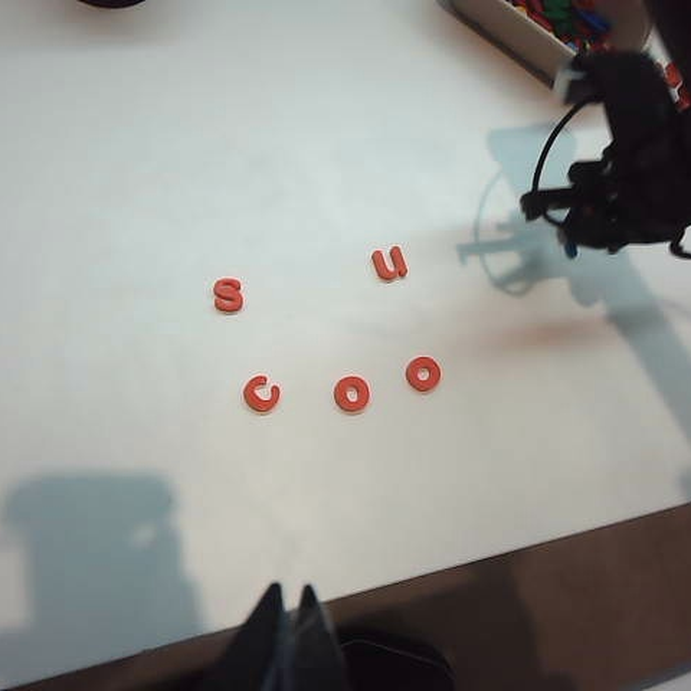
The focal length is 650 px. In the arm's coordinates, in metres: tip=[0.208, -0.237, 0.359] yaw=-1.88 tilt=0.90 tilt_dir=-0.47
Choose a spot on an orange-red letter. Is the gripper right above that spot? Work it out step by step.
Orange-red letter: at (228, 288)
Where the gripper would land: (229, 606)
Error right in the image: about -0.020 m
Error up in the image: about 0.207 m
Image right, in the arm's axes = (cos(yaw), sin(yaw)) = (cos(-1.88), sin(-1.88)) = (-0.304, -0.953)
Image up, in the arm's axes = (-sin(yaw), cos(yaw)) = (0.953, -0.304)
Move = error right * image right + error up * image up = -0.020 * (-0.304, -0.953) + 0.207 * (0.953, -0.304) = (0.203, -0.044) m
New position = tip + move = (0.208, -0.237) + (0.203, -0.044) = (0.411, -0.281) m
Length of the move = sqrt(0.203^2 + (-0.044)^2) = 0.208 m
Lined up (within 0.02 m)? 0.208 >= 0.02, so no
